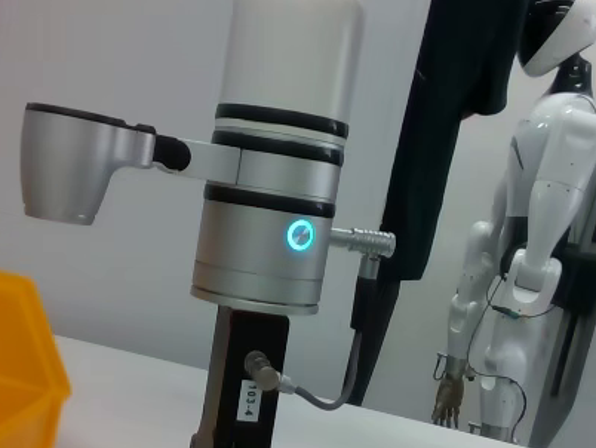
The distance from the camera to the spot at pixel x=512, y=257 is 200.5 centimetres.
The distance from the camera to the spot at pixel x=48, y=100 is 88.3 centimetres.
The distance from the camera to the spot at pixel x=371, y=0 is 85.3 centimetres.
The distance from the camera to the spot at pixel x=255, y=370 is 36.9 centimetres.
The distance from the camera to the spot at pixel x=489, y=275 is 226.7 centimetres.
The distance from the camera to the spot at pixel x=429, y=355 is 274.7 centimetres.
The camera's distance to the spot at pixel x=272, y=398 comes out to 38.1 centimetres.
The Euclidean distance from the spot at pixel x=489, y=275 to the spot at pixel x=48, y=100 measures 158.1 centimetres.
